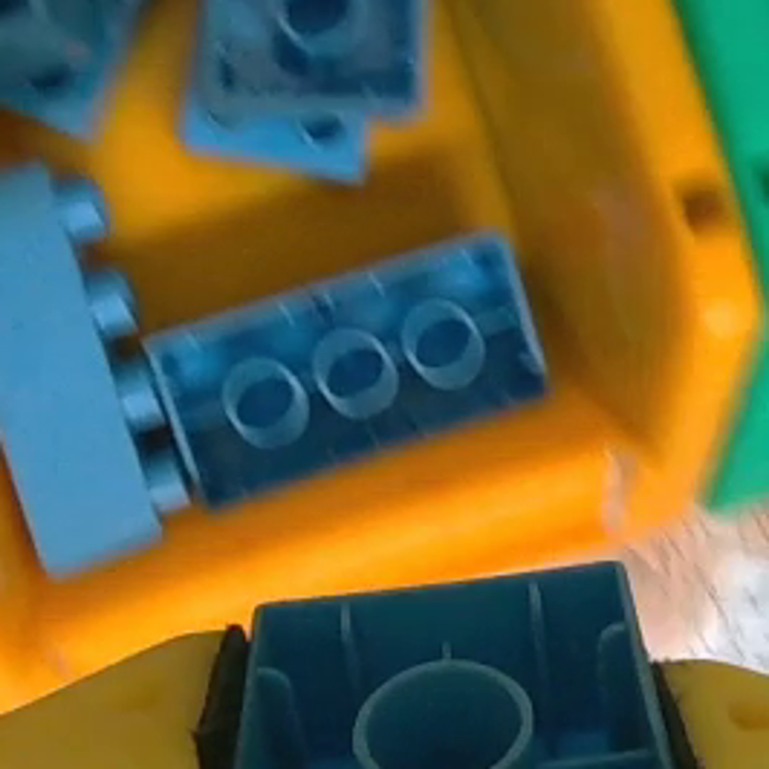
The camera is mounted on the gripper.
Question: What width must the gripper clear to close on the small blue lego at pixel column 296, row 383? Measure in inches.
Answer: 1.2 inches.

